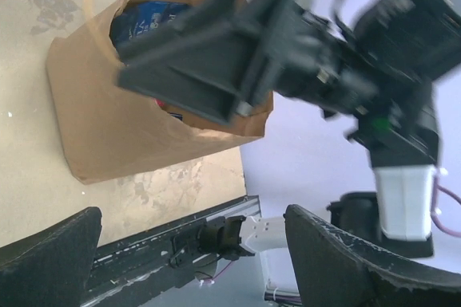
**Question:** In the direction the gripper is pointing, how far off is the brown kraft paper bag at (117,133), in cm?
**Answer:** 21 cm

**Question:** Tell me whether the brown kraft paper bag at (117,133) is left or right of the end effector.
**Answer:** left

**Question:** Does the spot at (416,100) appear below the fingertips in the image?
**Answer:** no

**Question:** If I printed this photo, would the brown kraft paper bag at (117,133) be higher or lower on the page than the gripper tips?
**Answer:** higher

